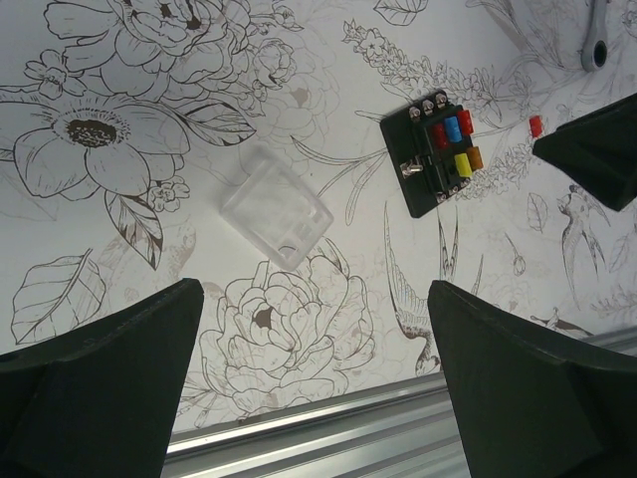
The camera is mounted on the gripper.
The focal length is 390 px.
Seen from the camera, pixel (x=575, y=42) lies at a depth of 40.2 cm.
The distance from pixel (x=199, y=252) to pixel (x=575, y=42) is 43.4 cm.
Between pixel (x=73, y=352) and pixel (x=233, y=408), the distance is 21.5 cm.
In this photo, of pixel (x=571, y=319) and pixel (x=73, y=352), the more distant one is pixel (x=571, y=319).
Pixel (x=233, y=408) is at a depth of 27.1 cm.
